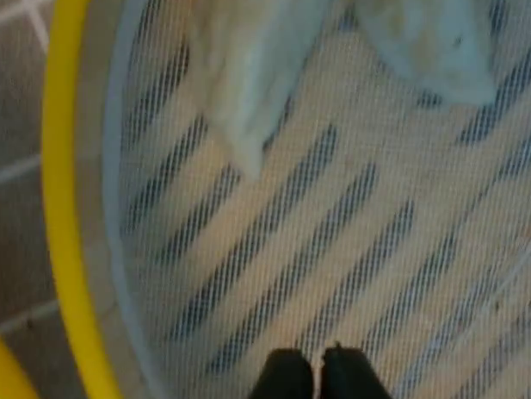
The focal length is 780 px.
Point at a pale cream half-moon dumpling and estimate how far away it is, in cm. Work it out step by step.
Location: (261, 7)
Endpoints: (193, 17), (303, 64)
Size in the image = √((303 - 193)² + (64 - 17)²) = 120 px
True size ≈ 2.9 cm
Distance = focal length · true size / size in the image = 780 · 2.9 / 120 = 18.9 cm
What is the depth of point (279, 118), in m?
0.192
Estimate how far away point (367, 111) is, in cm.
19.7
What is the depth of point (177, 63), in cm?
19.7
